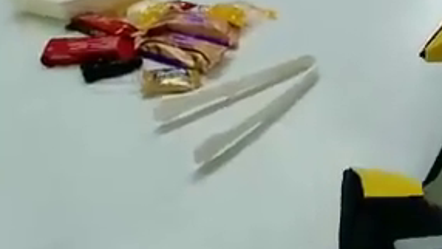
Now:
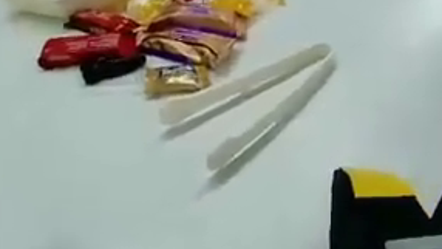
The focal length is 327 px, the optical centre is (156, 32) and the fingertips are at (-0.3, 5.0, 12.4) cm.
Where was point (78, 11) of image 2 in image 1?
[80, 14]
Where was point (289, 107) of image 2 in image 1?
[273, 111]
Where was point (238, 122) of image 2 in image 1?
[224, 122]
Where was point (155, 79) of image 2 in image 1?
[150, 80]
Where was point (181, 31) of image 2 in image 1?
[177, 37]
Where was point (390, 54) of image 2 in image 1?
[374, 67]
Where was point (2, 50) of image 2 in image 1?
[3, 49]
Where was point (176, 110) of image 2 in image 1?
[168, 109]
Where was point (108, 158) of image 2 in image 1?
[103, 150]
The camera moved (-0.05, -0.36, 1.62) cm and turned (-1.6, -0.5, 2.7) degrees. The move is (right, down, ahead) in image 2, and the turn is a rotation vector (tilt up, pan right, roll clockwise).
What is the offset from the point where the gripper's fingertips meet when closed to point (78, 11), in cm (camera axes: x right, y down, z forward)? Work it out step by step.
Same point in image 1: (80, 14)
Lens distortion: small
Without the rotation = (80, 14) rotated by (1.6, 0.5, -2.7) degrees = (82, 8)
Shift in x = 82 − 78 = 4 px, too small to triangulate
Estimated depth ≈ 33.5 cm
Right of the camera ≈ -8.2 cm
Down from the camera ≈ -2.2 cm
Offset = (right, down, depth) − fingertips = (-8.2, -2.2, 33.5) − (-0.3, 5.0, 12.4) = (-7.9, -7.2, 21.1) cm
Between the fingers? no
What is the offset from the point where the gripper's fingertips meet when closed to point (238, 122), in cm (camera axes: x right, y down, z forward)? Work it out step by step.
Same point in image 1: (224, 122)
Lens distortion: small
Without the rotation = (224, 122) rotated by (1.6, 0.5, -2.7) degrees = (230, 109)
Shift in y = 109 − 122 = -13 px
Pixels from centre = 109 − 32 = 77 px
Depth = (focal length × move down − pixels from centre × move ahead) ÷ shift = (327 × (-0.36) − 77 × 1.62) ÷ (-13) = (-117.72 − 124.74) ÷ (-13) = -242.46 ÷ (-13) = 18.7 cm
Right of the camera ≈ 4.9 cm
Down from the camera ≈ 5.4 cm
Offset = (right, down, depth) − fingertips = (4.9, 5.4, 18.7) − (-0.3, 5.0, 12.4) = (5.2, 0.4, 6.3) cm
Between the fingers? no
